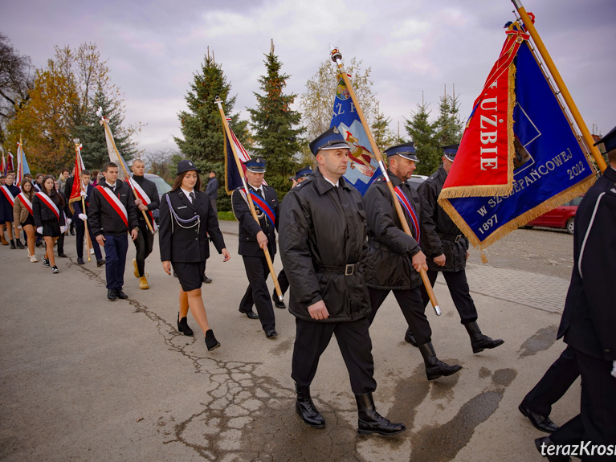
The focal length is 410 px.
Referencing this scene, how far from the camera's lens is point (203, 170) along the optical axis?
2039cm

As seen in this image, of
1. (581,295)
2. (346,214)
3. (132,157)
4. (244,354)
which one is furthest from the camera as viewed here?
(132,157)

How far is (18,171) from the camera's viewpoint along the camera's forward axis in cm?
1200

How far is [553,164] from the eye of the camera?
11.3 ft

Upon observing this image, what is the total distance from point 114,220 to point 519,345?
6.26 metres

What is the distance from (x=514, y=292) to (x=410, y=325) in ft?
12.1

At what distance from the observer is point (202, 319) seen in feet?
15.6

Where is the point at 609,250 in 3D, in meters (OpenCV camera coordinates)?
(1.47, 0.09, 2.00)

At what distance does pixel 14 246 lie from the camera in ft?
41.6

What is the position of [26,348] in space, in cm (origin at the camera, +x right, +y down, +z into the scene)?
(-325, 135, 482)

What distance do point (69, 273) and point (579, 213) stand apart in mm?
9542

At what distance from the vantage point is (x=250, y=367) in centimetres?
426

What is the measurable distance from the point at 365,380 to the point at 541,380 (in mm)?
1261

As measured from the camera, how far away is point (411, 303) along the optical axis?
379 centimetres

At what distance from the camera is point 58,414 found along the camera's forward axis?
11.2 ft

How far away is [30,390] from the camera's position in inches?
150

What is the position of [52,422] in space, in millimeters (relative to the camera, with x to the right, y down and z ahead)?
(-2016, 1509, 3291)

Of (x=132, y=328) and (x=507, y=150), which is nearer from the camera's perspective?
(x=507, y=150)

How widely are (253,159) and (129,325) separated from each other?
2.81 meters

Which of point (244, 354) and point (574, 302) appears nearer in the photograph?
point (574, 302)

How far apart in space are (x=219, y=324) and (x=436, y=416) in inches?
129

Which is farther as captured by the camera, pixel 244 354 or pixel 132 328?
pixel 132 328

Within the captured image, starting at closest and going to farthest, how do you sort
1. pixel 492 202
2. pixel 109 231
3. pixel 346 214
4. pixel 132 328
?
pixel 346 214
pixel 492 202
pixel 132 328
pixel 109 231
